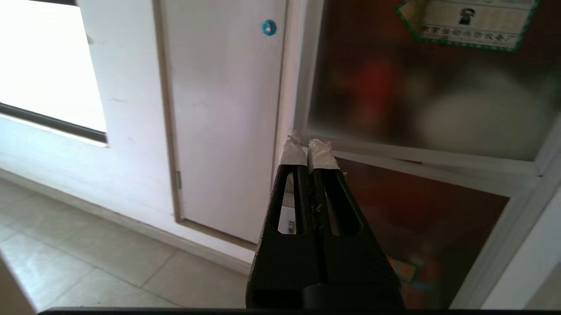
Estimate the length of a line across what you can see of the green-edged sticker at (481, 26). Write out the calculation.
Actual size ≈ 22.0 cm
Endpoints: (406, 26), (527, 26)
Size in the image = 527 - 406 = 121 px
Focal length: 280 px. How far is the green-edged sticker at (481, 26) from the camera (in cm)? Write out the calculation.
Depth = focal length * actual size / size in the image = 280 * 22.0 / 121 = 50.9 cm
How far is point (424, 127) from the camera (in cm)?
76.3
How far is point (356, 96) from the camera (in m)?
0.795
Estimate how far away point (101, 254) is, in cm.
155.7
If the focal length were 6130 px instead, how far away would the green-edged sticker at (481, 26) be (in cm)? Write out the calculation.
Depth = focal length * actual size / size in the image = 6130 * 22.0 / 121 = 1114.5 cm
